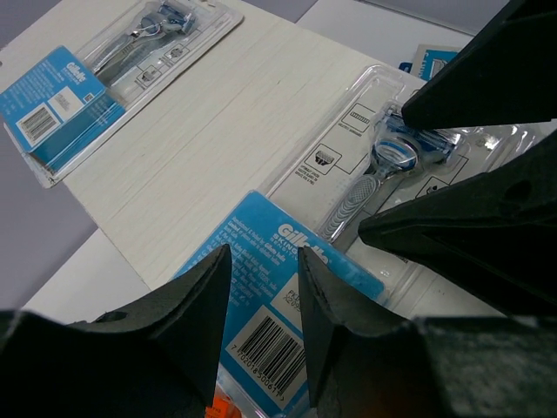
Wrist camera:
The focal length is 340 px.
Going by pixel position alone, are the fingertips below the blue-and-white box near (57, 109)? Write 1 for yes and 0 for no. 1
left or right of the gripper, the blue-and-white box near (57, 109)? left
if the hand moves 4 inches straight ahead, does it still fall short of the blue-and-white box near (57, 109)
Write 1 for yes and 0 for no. 1
